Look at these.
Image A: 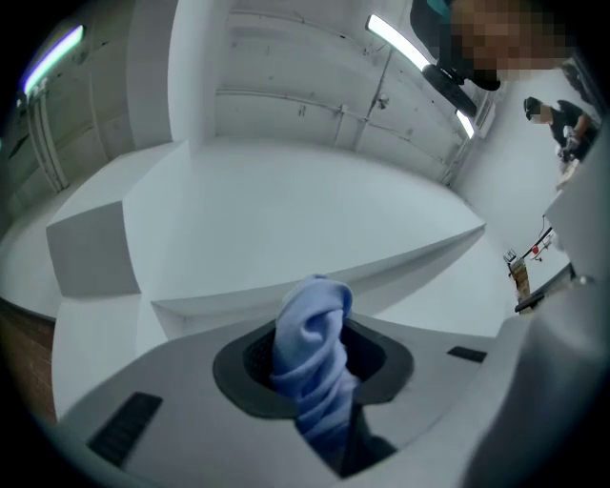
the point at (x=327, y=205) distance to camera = 59 centimetres
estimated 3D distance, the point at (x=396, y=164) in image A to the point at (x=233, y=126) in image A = 244 centimetres
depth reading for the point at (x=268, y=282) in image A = 32 centimetres
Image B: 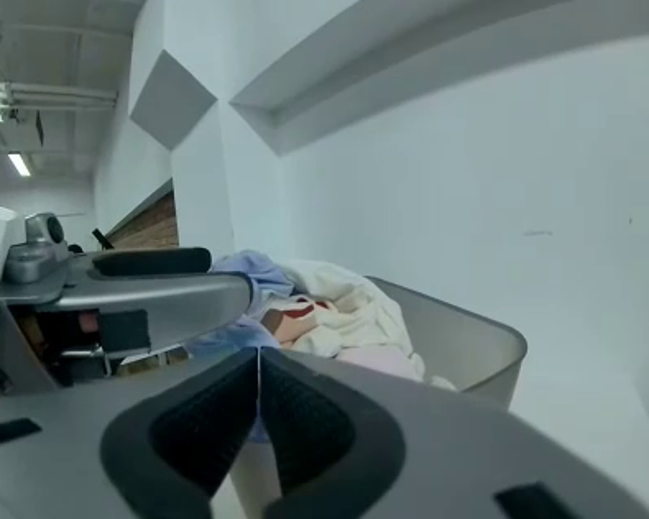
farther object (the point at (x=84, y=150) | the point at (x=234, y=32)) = The point at (x=84, y=150)
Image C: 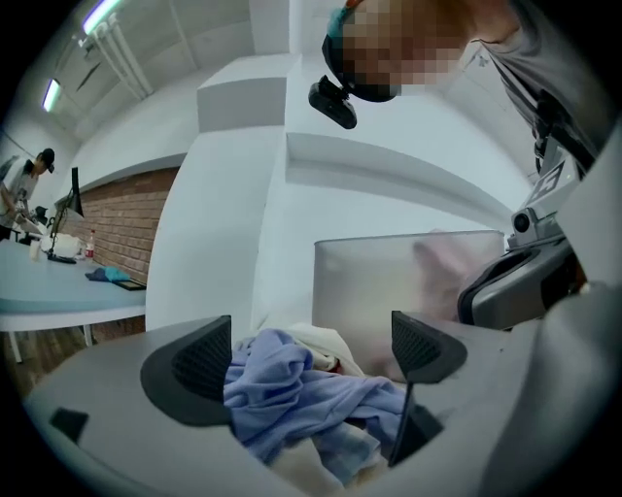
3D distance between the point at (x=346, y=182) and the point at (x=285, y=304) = 59 centimetres
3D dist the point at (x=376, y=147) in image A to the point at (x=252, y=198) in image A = 209 centimetres
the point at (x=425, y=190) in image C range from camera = 69 centimetres
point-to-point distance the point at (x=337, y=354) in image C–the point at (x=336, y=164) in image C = 74 centimetres
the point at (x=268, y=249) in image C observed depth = 46 centimetres
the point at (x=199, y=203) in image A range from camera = 44 centimetres
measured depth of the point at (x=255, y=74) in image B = 47 centimetres
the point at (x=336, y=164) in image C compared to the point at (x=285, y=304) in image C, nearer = The point at (x=285, y=304) in image C
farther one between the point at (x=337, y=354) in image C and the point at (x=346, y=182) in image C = The point at (x=346, y=182) in image C
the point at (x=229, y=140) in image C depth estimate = 45 centimetres
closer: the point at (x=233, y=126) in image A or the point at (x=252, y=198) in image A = The point at (x=252, y=198) in image A
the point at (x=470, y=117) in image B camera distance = 40 centimetres
